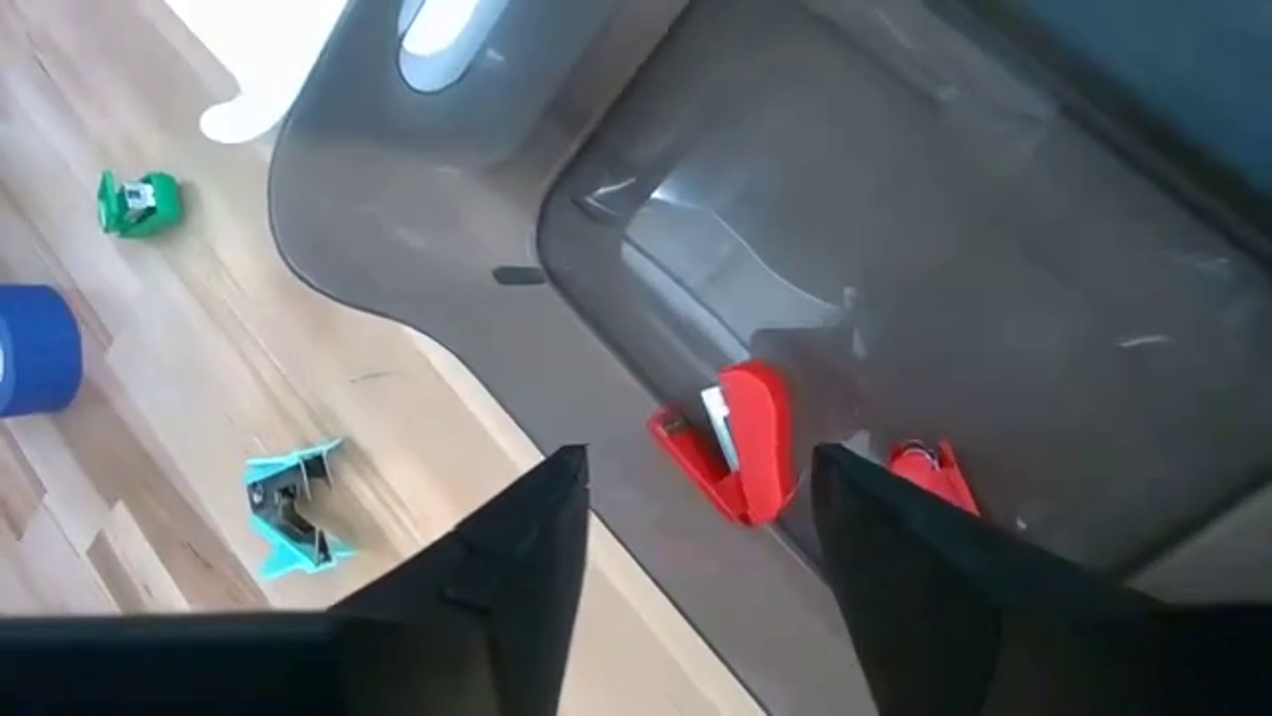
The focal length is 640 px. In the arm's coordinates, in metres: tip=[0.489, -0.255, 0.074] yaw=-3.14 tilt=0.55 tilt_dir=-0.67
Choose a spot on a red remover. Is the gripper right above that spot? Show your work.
Red remover: at (736, 442)
Going straight down, the gripper lands at: (778, 432)
Gap right in the picture ≈ -0.010 m
Gap up in the picture ≈ -0.003 m
Picture right, in the arm's axes = (cos(yaw), sin(yaw)) = (cos(-3.14), sin(-3.14)) = (-1.000, -0.002)
Picture up, in the arm's axes = (-sin(yaw), cos(yaw)) = (0.002, -1.000)
Move = gap right × picture right + gap up × picture up = -0.010 × (-1.000, -0.002) + (-0.003) × (0.002, -1.000) = (0.010, 0.003) m
New position = tip + move = (0.489, -0.255) + (0.010, 0.003) = (0.499, -0.252) m
Length of the move = √(0.010² + 0.003²) = 0.010 m
Lined up (within 0.02 m)? 0.010 < 0.02, so yes
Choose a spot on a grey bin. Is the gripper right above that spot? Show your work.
Grey bin: at (954, 259)
Going straight down, the gripper lands at: (778, 432)
Gap right in the picture ≈ 0.038 m
Gap up in the picture ≈ 0.041 m
Picture right, in the arm's axes = (cos(yaw), sin(yaw)) = (cos(-3.14), sin(-3.14)) = (-1.000, -0.002)
Picture up, in the arm's axes = (-sin(yaw), cos(yaw)) = (0.002, -1.000)
Move = gap right × picture right + gap up × picture up = 0.038 × (-1.000, -0.002) + 0.041 × (0.002, -1.000) = (-0.038, -0.041) m
New position = tip + move = (0.489, -0.255) + (-0.038, -0.041) = (0.451, -0.296) m
Length of the move = √((-0.038)² + (-0.041)²) = 0.056 m
Lined up (within 0.02 m)? 0.056 ≥ 0.02, so no
